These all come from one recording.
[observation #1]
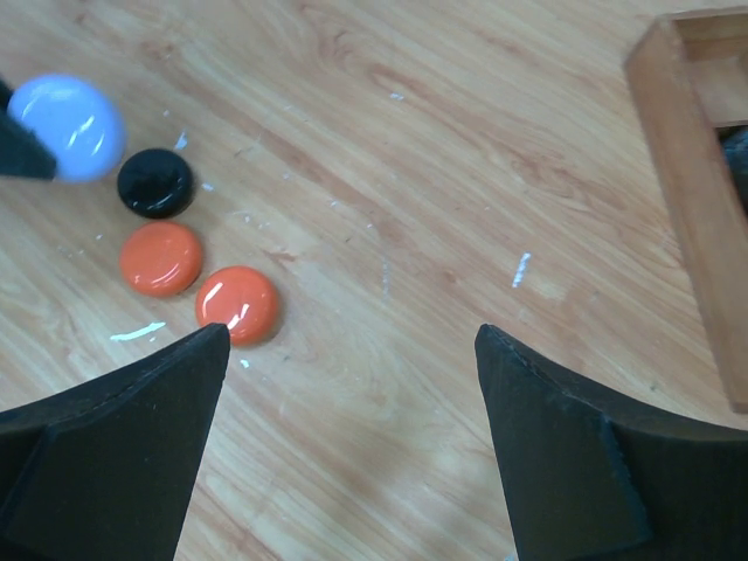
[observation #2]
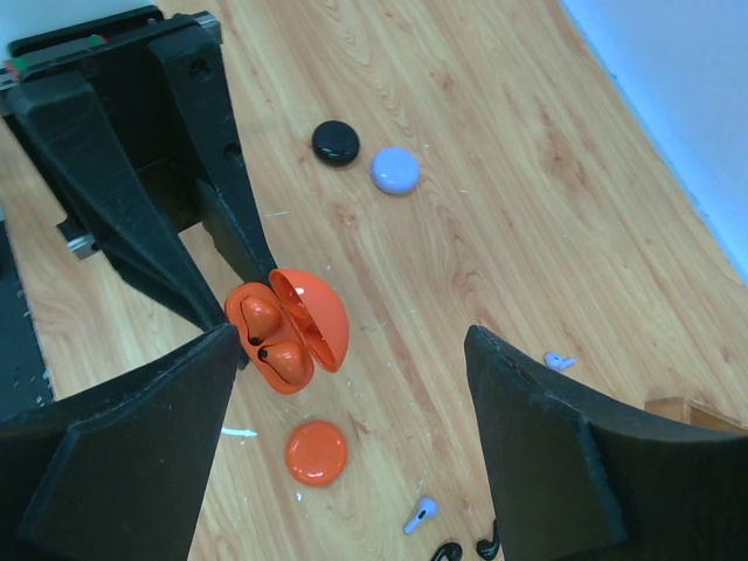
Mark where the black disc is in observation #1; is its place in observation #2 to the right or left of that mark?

Right

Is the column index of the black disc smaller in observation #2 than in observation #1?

No

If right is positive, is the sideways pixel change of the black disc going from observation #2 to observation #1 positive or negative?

Negative

